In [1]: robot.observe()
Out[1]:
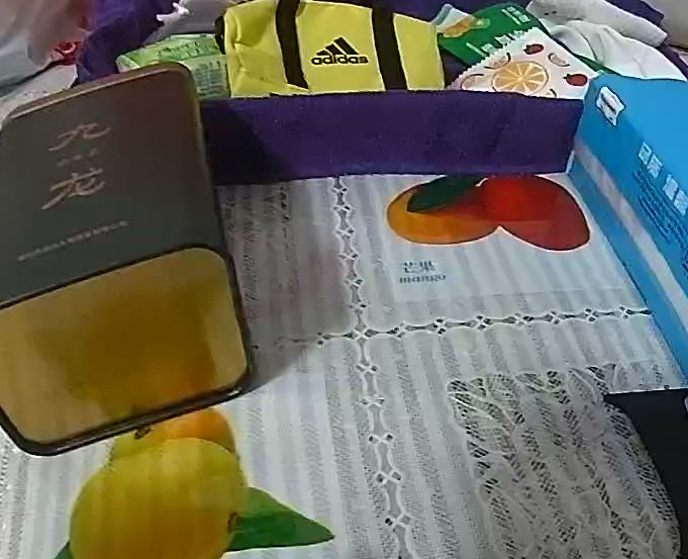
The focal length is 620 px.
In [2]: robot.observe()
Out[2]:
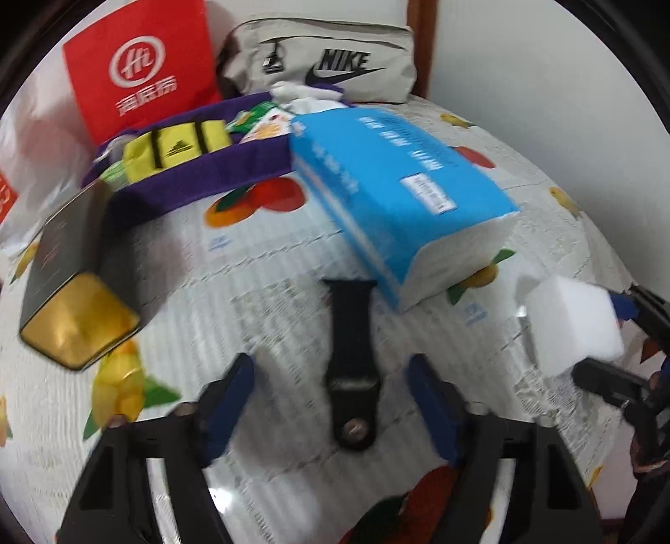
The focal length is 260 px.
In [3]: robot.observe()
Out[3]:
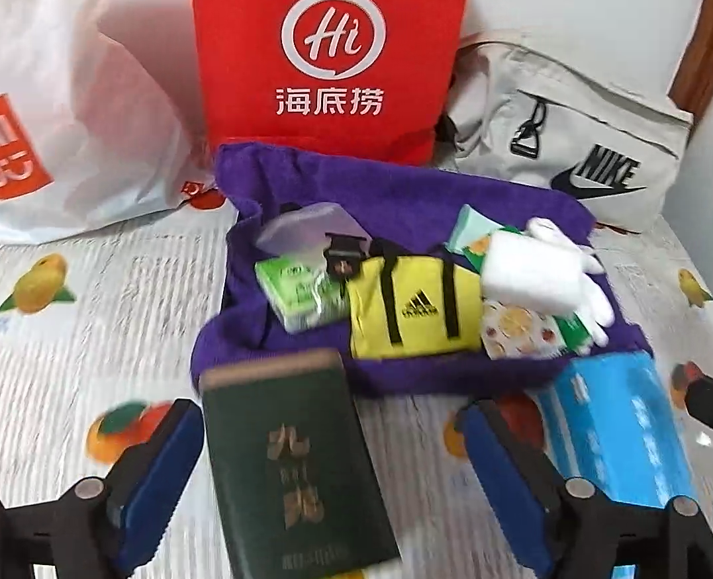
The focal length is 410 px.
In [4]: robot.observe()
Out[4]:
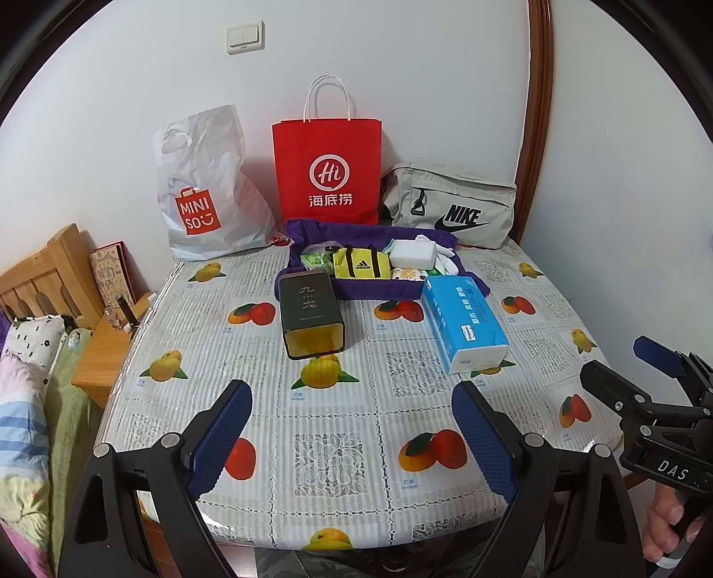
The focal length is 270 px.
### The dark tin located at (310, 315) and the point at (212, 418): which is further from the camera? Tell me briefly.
the dark tin located at (310, 315)

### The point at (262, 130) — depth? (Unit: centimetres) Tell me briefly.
Roughly 53.2 cm from the viewpoint.

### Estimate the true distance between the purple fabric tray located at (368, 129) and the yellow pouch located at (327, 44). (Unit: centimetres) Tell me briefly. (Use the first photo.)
About 6.1 cm apart.

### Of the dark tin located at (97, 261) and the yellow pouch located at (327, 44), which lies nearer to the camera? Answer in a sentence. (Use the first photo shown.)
The nearer one is the dark tin.

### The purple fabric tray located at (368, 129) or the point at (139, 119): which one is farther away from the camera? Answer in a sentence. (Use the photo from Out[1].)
The purple fabric tray located at (368, 129), it's more distant.

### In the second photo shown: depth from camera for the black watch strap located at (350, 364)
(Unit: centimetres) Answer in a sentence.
It's about 12.0 cm away.

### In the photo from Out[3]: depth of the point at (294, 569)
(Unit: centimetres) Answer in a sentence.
It's 14.9 cm away.

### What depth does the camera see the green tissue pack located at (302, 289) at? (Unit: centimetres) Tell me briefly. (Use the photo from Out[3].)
26.4 cm.

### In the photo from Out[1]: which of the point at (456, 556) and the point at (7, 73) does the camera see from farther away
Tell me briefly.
The point at (7, 73), by depth.

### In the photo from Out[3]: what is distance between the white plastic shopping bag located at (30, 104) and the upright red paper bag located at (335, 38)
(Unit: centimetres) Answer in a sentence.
It comes to 23.7 cm.

